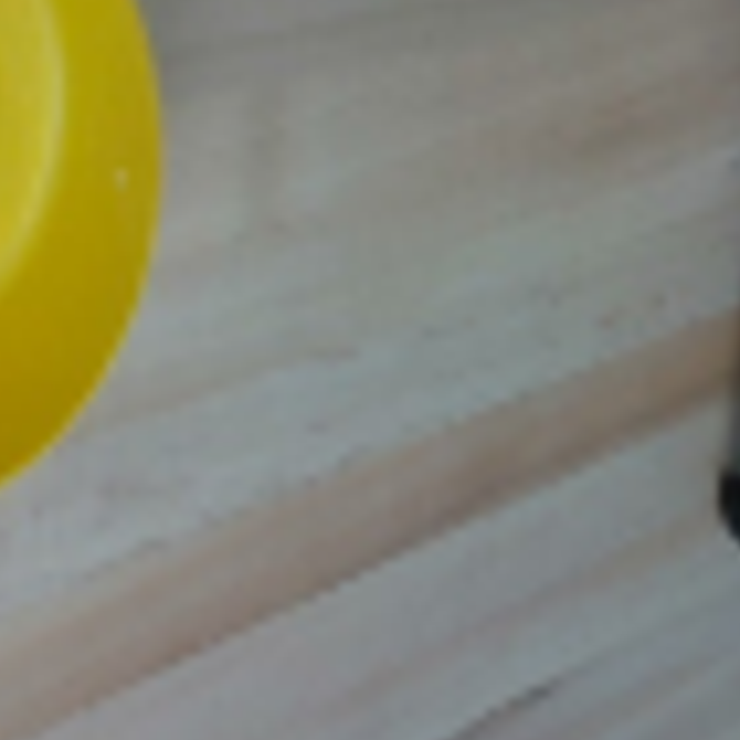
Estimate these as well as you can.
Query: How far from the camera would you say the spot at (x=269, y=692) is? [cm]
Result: Roughly 48.1 cm.
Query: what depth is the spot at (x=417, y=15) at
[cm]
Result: Its depth is about 42.9 cm.
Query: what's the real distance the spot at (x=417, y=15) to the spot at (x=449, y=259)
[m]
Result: ~0.070 m
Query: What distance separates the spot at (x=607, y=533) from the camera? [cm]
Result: Maybe 55.5 cm.
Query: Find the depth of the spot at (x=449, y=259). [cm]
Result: Its depth is about 46.6 cm.
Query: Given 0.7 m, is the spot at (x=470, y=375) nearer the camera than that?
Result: yes
